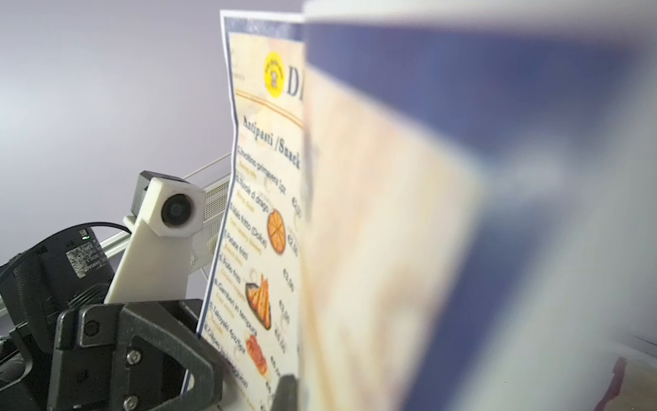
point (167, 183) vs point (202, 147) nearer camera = point (167, 183)
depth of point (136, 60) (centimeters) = 58
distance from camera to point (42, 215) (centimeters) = 56
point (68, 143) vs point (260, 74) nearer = point (260, 74)
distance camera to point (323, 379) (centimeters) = 7
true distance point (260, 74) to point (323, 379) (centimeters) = 7
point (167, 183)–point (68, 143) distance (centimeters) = 52
